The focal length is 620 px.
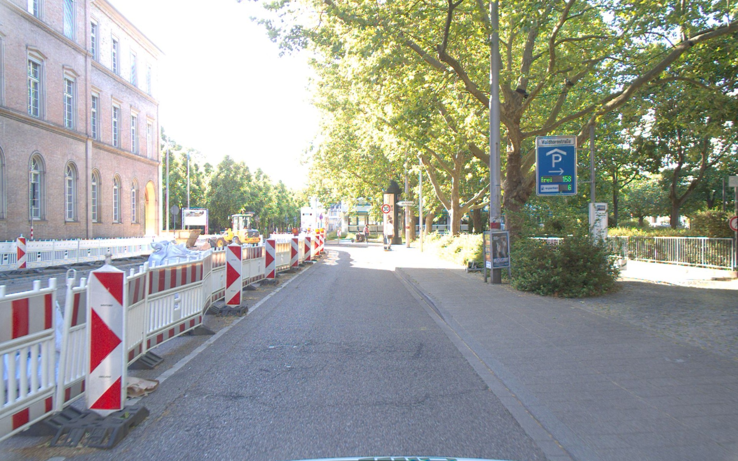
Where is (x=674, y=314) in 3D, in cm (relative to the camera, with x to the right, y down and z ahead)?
(497, 139, 1031)

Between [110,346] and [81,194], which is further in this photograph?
[81,194]

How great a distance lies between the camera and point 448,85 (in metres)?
16.7

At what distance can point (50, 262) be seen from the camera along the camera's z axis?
23639mm

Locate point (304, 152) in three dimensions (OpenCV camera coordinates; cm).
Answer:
(-586, -587, 5169)

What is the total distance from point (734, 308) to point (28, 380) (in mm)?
11048

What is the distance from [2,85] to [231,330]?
20.5 metres

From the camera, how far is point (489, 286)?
15.1 metres

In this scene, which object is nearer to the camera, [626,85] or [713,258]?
[626,85]

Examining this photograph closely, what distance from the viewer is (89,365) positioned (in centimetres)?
519

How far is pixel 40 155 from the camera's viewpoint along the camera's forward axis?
27045 millimetres

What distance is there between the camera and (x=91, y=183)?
105ft

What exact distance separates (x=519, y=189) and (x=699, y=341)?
11.5 m

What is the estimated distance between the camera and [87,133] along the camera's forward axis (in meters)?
31.8

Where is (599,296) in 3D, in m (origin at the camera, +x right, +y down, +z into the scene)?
(4.71, 1.40, 12.99)

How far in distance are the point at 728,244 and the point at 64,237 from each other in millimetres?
27516

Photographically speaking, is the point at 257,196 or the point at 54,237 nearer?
the point at 54,237

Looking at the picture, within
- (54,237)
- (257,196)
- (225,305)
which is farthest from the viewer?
(257,196)

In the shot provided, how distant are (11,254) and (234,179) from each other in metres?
49.7

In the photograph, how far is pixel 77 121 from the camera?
1216 inches

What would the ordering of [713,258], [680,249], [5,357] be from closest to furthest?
1. [5,357]
2. [713,258]
3. [680,249]

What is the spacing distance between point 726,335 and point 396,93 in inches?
688

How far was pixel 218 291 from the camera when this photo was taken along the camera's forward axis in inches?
450
